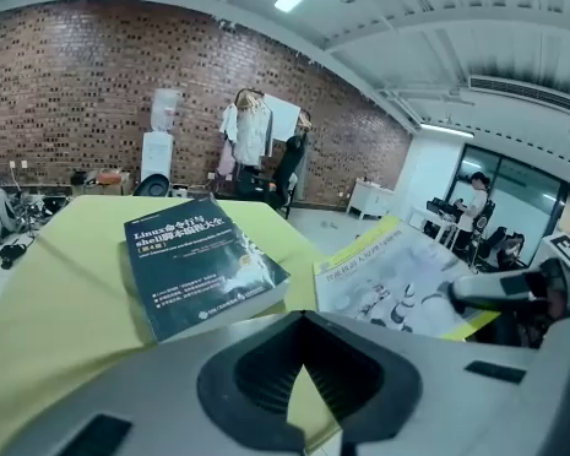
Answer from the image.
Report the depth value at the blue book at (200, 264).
0.241 m.
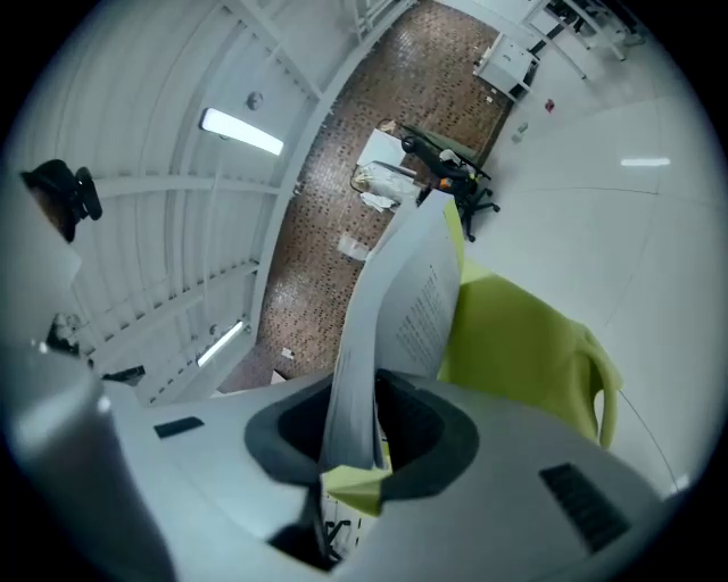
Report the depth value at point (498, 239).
1.301 m.
